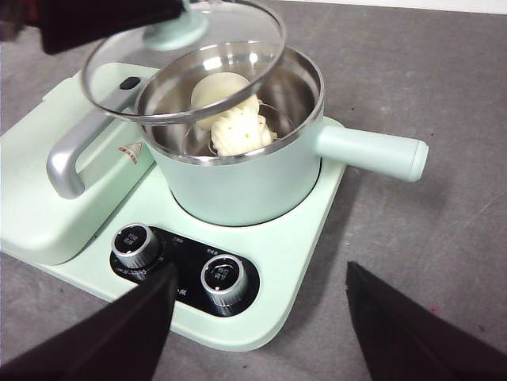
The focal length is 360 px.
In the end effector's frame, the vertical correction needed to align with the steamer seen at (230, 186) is 2.4 cm down.
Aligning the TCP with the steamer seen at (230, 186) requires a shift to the left.
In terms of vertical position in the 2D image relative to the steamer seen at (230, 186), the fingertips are further down.
